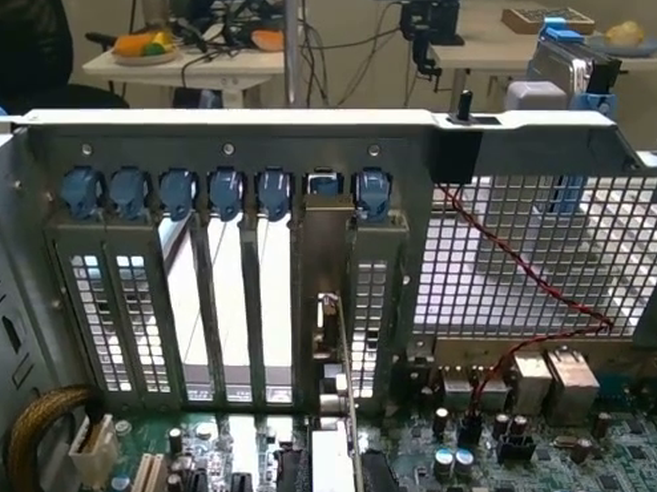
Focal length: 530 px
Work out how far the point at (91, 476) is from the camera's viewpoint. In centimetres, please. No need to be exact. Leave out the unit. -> 22
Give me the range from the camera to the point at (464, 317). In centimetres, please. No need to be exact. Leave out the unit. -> 26
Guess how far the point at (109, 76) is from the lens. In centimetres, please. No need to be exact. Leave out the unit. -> 150
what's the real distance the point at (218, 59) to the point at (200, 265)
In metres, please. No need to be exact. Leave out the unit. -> 1.49
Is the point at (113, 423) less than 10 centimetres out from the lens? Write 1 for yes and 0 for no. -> 0
